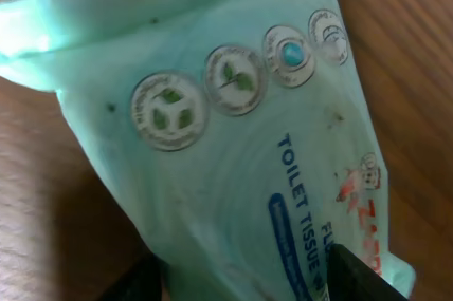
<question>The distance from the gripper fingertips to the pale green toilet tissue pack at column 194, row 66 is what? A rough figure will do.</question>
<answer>I'd put it at 6 cm.</answer>
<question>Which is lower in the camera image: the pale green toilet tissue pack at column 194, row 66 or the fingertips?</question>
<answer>In the camera image, the fingertips appear lower than the pale green toilet tissue pack at column 194, row 66.</answer>
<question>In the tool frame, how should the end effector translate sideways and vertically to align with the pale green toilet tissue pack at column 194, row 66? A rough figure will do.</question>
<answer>It's 1 cm to the left and 6 cm up in the gripper's frame.</answer>
